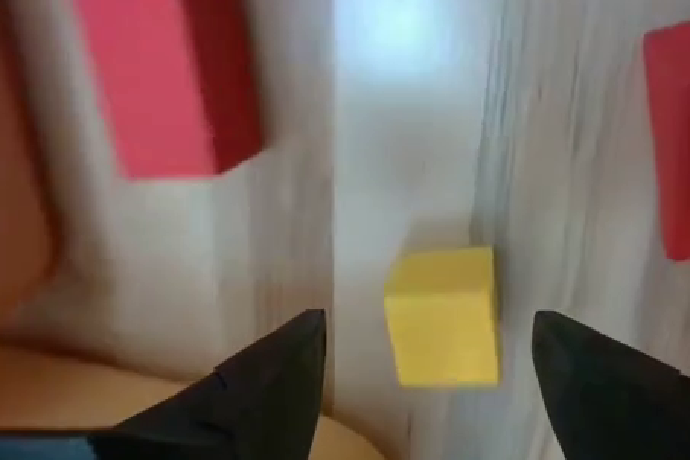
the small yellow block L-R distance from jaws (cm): 0.4 right
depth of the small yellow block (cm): 13.4
